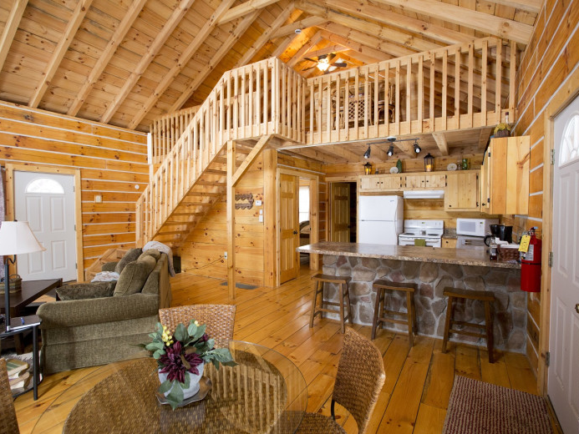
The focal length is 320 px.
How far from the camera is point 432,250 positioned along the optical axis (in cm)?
343

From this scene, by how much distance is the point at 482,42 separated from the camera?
3.49 m

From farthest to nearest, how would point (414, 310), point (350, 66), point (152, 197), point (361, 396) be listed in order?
point (350, 66)
point (152, 197)
point (414, 310)
point (361, 396)

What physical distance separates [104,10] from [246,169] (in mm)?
2778

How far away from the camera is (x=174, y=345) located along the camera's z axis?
51.4 inches

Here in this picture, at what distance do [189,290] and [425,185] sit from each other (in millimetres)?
4650

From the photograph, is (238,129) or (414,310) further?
(238,129)

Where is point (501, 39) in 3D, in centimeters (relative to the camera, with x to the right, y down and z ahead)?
(231, -193, 340)

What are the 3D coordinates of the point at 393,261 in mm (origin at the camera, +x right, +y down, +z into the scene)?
(1173, 506, 3558)

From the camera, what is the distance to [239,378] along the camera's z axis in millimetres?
1519

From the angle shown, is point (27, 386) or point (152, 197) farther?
point (152, 197)

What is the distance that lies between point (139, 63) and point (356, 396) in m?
5.60

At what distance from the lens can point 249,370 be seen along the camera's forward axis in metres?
1.59

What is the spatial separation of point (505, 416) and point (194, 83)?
635 cm

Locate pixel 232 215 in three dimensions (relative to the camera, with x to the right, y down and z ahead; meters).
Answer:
(-0.85, -0.02, 4.74)

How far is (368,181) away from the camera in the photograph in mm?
6515

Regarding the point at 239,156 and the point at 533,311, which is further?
the point at 239,156

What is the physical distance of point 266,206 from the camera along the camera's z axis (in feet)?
18.1

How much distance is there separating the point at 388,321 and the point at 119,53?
209 inches

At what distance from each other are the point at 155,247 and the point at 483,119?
173 inches

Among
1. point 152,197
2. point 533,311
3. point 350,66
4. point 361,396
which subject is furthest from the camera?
point 350,66

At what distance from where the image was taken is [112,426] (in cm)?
118

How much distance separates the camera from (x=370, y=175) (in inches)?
256
